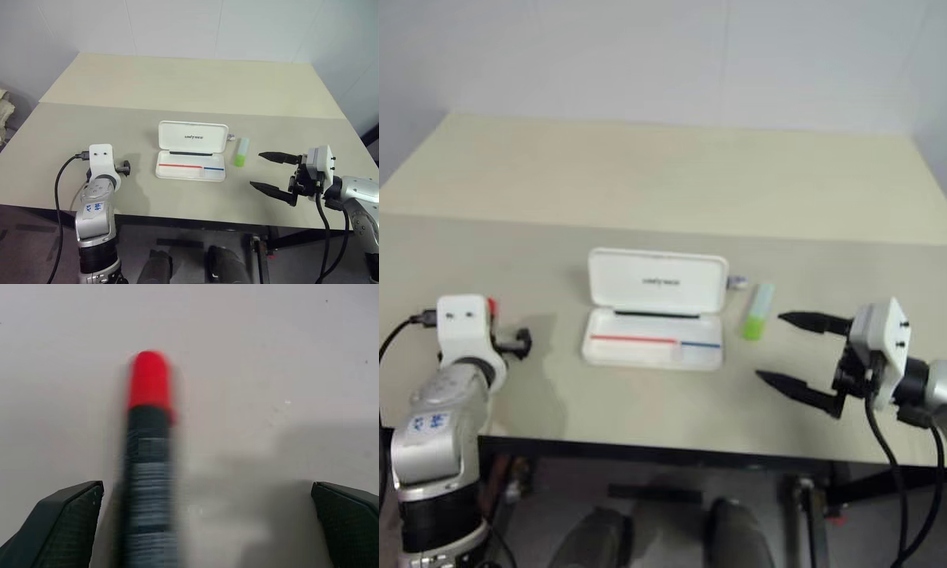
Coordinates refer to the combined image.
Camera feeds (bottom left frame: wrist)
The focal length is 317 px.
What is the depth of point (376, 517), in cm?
7.0
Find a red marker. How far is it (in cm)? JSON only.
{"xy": [148, 506], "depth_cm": 8.8}
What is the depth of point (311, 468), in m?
0.104
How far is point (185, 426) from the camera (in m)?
0.112
